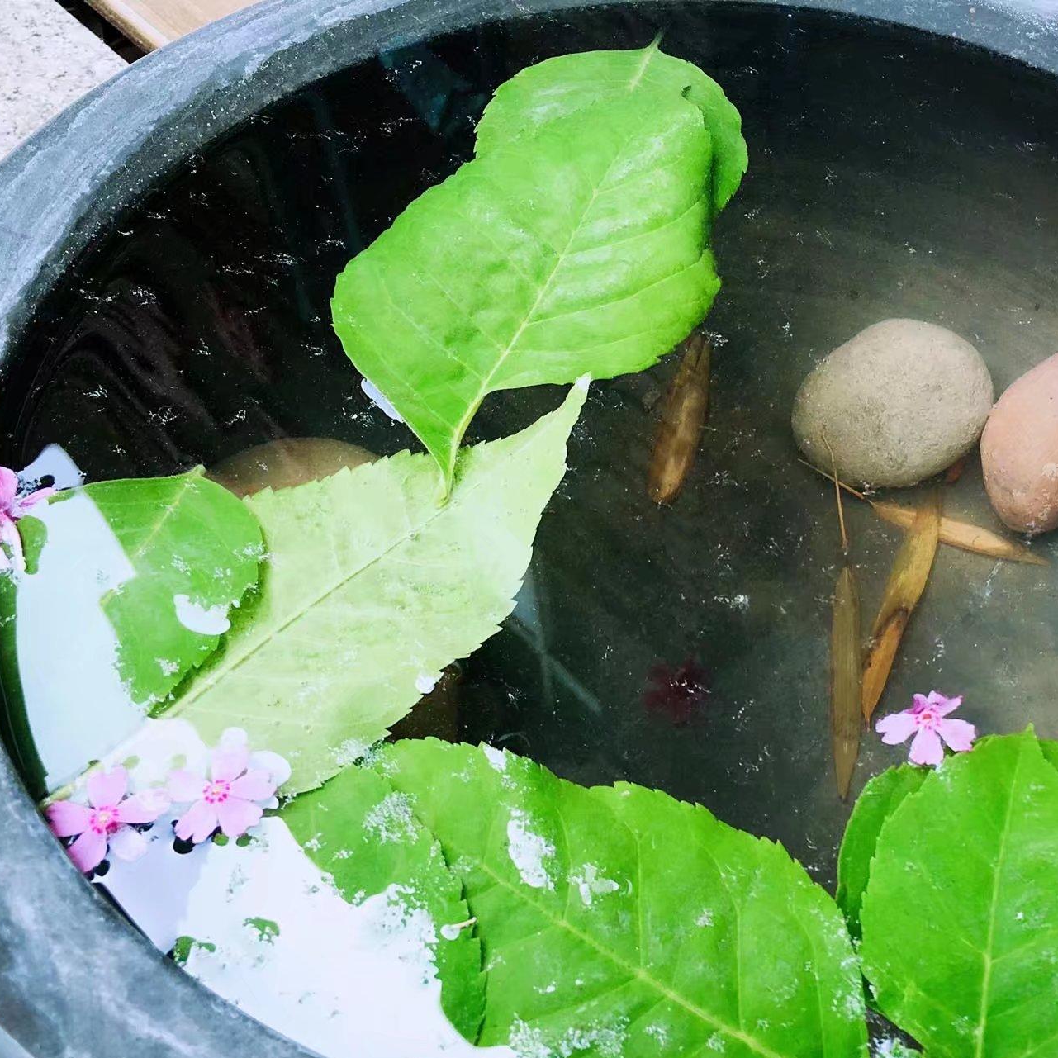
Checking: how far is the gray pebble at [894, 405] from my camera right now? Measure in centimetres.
Approximately 54.3 centimetres
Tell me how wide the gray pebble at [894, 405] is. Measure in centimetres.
Approximately 4.0 centimetres
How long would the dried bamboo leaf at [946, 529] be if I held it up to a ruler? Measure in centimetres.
Approximately 6.5 centimetres
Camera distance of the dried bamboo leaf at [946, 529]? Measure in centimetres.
Approximately 55.1 centimetres
